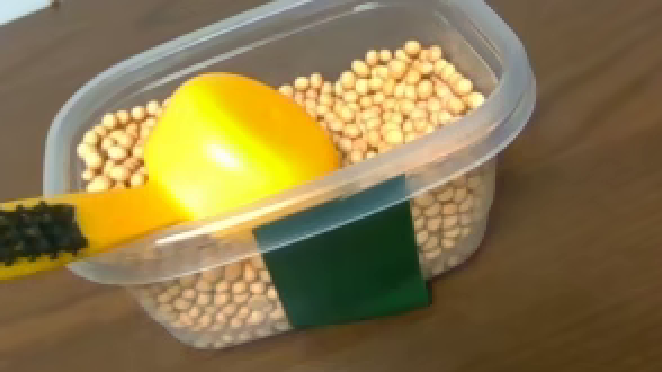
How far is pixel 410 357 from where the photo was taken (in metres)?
0.24

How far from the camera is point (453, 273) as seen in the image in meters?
0.27

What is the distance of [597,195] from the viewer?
0.28 metres

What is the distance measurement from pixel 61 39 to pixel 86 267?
0.34 m

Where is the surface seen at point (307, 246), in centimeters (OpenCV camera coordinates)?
(-0.8, 1.8, 22.0)

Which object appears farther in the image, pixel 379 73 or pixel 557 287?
pixel 379 73

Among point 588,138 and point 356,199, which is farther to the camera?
point 588,138

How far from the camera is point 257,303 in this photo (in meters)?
0.24

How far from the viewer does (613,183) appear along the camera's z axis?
0.28m

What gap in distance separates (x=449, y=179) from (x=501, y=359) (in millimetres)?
67

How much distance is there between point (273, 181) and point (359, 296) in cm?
5.4

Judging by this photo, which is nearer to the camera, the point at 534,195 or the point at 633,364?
the point at 633,364

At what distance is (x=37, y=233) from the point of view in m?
0.16

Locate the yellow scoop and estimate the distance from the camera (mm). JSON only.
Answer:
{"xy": [188, 161], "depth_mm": 218}

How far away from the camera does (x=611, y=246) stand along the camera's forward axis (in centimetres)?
26.3

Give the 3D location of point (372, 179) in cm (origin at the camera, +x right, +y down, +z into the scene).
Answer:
(1.1, -0.1, 20.6)

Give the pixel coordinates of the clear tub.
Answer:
(370, 167)

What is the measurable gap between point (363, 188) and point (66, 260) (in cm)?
8.3

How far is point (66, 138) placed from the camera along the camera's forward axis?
25.8 centimetres
